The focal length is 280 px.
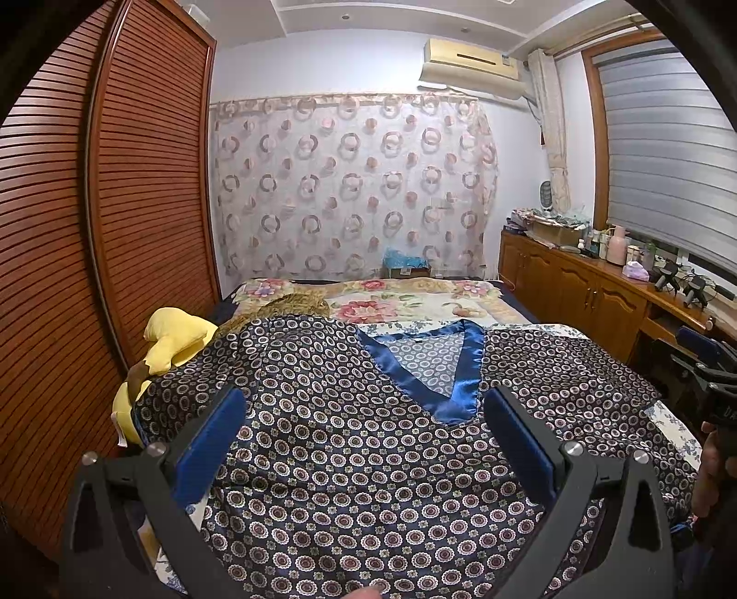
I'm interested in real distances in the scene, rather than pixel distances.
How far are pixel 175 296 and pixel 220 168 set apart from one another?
56.39 inches

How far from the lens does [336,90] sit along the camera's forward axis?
5.513 feet

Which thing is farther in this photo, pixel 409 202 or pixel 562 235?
pixel 409 202

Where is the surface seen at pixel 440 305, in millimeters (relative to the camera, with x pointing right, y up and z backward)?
(349, 3, -1323)

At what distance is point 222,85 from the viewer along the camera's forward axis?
1538 mm

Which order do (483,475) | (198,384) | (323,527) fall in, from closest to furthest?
(323,527) → (483,475) → (198,384)

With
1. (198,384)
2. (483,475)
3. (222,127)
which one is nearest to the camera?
(483,475)

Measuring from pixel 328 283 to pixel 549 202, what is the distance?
194.6cm

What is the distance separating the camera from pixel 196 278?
1069 mm

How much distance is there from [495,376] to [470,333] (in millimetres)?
132

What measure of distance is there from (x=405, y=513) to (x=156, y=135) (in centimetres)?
117.5

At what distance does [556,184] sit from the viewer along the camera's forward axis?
1702mm

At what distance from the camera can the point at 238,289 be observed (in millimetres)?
1388

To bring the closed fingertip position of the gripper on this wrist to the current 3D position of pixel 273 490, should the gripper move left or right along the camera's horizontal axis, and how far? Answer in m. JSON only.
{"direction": "left", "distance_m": 0.083}

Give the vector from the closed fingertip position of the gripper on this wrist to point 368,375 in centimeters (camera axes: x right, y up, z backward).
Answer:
(0.2, -6.1, -25.6)

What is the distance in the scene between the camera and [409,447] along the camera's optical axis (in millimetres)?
279

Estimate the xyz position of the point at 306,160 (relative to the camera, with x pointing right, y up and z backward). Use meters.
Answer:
(-0.449, 1.084, -1.879)

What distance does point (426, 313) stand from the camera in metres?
1.254

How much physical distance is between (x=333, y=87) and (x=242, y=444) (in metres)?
2.306

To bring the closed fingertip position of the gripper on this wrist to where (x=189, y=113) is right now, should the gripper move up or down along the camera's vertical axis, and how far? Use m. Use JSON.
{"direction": "up", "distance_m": 0.848}

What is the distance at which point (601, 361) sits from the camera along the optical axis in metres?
0.386

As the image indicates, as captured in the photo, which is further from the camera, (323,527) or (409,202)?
(409,202)

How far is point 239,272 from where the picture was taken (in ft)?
7.046

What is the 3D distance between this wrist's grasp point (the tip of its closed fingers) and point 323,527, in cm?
16.7

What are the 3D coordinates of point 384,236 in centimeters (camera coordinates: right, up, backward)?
(13.5, 54.4, -215.0)

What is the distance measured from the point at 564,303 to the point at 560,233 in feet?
1.474

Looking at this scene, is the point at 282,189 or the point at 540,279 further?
the point at 282,189
